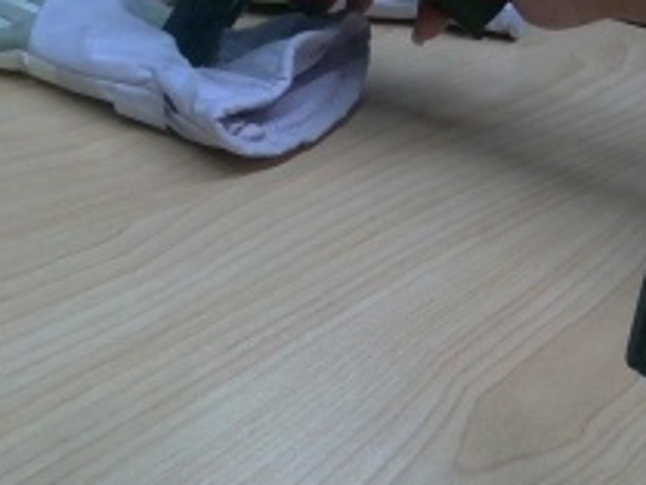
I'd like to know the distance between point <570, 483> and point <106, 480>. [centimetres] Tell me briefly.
The direct distance between point <570, 483> and point <106, 480> works out to 10.4 centimetres.
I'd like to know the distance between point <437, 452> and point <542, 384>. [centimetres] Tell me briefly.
The direct distance between point <437, 452> and point <542, 384> works out to 3.9 centimetres.
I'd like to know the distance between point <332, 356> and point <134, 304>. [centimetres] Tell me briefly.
The direct distance between point <332, 356> and point <134, 304> works out to 6.0 centimetres.
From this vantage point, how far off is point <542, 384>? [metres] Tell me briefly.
Looking through the camera, point <542, 384> is about 0.185 metres away.
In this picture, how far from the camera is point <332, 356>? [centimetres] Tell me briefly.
In this image, the depth of point <332, 356> is roughly 18.6 centimetres.
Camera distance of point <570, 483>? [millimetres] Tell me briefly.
Point <570, 483> is at a depth of 161 millimetres.
